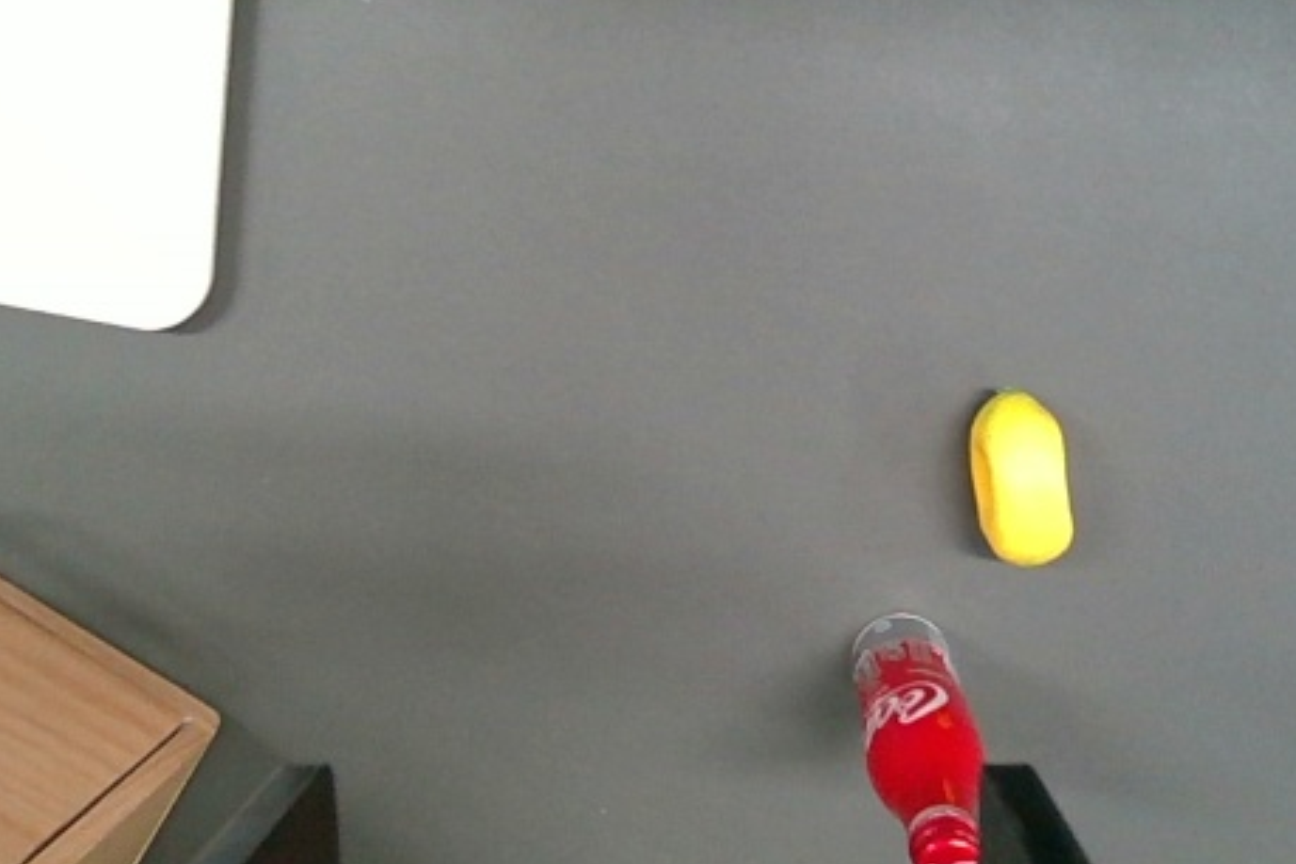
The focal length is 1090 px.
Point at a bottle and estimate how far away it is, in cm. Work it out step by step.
Pixel: (921, 744)
Edge pixels: (867, 764), (981, 747)
Apparent span = √((981 − 867)² + (764 − 747)²) = 115 px
Physical span ≈ 5.0 cm
Distance from the camera = focal length × physical span ÷ apparent span = 1090 × 5.0 ÷ 115 = 47.4 cm
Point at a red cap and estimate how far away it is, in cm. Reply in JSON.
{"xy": [941, 837], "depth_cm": 40.8}
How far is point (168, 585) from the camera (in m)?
0.596
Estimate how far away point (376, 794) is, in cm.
61.8
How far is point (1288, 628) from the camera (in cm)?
57.6
